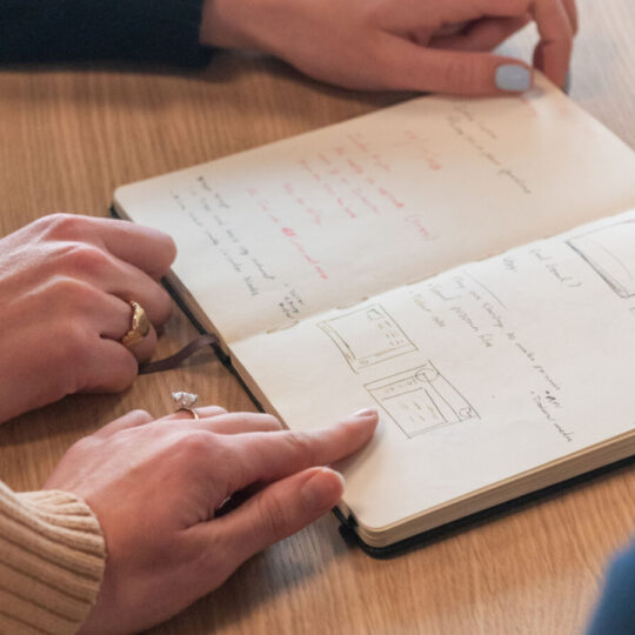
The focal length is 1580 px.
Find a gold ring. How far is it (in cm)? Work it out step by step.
Location: (136, 326)
Opposite edges: (131, 347), (140, 305)
Apparent size = √((140 − 131)² + (347 − 305)²) = 43 px
Physical size ≈ 1.8 cm
Distance = focal length × physical size ÷ apparent size = 1580 × 1.8 ÷ 43 = 66.1 cm
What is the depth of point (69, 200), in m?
0.756
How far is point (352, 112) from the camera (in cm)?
82.1
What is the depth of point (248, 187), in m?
0.751
